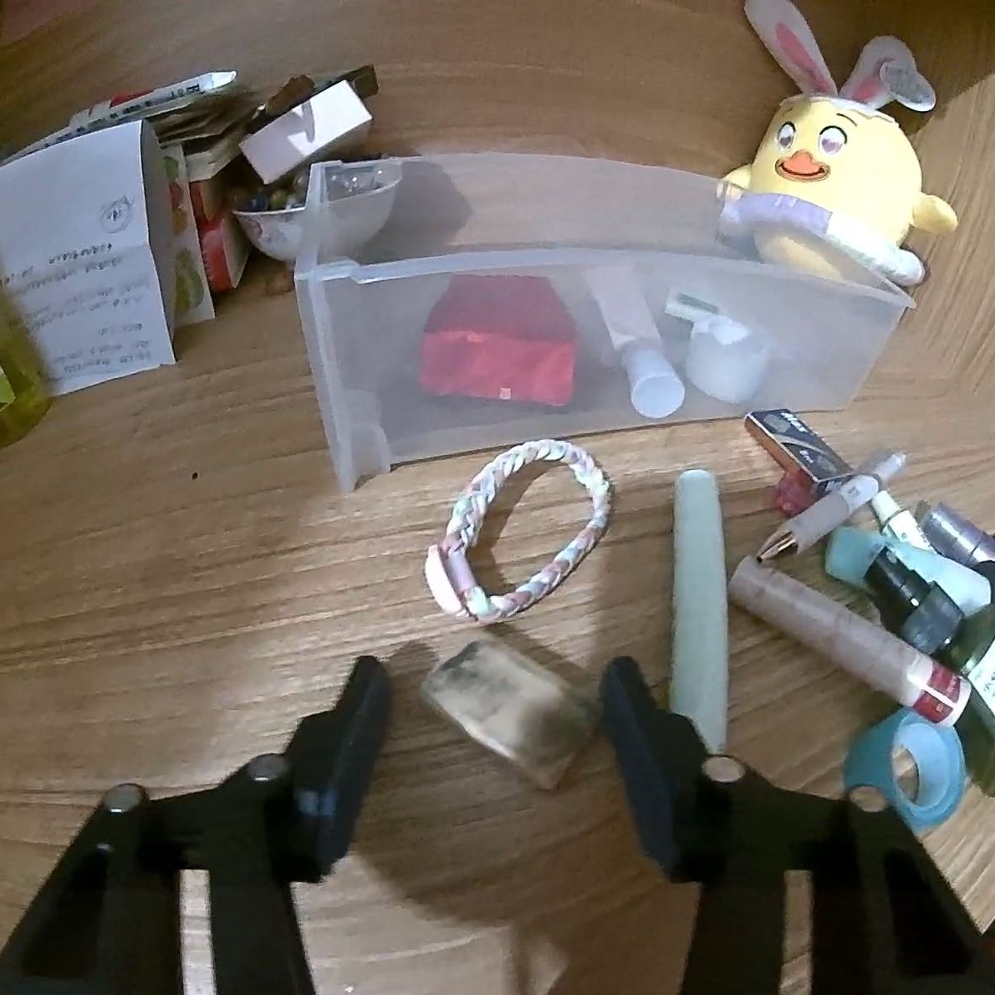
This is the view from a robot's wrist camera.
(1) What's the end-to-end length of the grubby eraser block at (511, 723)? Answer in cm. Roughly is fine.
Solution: 4
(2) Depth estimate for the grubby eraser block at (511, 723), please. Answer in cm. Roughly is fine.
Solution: 11
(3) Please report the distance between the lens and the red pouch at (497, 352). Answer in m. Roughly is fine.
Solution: 0.14
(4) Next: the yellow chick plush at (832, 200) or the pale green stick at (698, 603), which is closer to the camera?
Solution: pale green stick
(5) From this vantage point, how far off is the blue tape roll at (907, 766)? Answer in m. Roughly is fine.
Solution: 0.11
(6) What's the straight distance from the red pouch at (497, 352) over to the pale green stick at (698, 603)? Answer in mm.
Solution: 91
